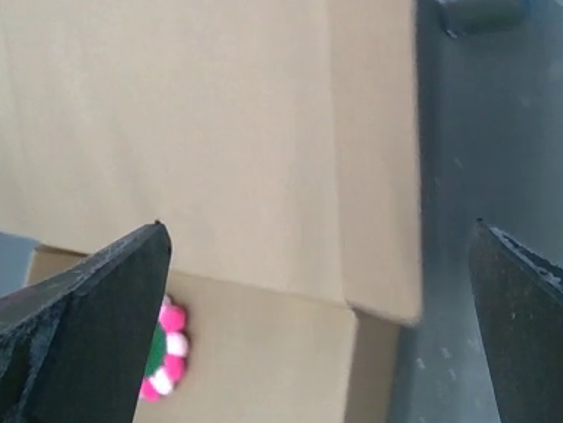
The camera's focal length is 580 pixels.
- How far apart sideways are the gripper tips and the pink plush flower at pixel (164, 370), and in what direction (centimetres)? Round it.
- About 11cm to the left, I think.
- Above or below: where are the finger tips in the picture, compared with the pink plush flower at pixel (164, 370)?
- The finger tips appear above the pink plush flower at pixel (164, 370) in the picture.
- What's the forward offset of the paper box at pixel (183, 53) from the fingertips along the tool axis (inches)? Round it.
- Estimated 6in.
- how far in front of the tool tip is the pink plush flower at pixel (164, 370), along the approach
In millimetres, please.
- Close to 58mm.
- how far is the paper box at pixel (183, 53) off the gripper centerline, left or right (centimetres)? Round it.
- It's 8cm to the left.
